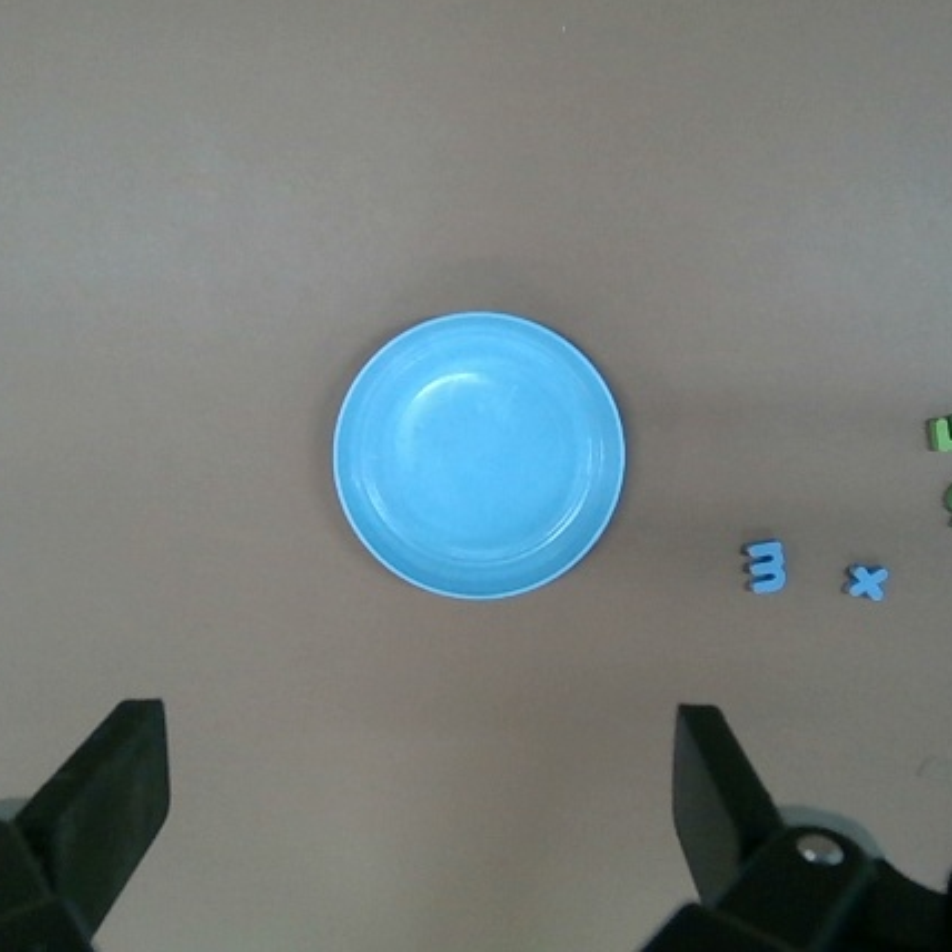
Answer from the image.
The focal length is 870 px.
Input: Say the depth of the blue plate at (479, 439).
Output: 60.9 cm.
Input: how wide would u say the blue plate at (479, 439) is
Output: 19.9 cm.
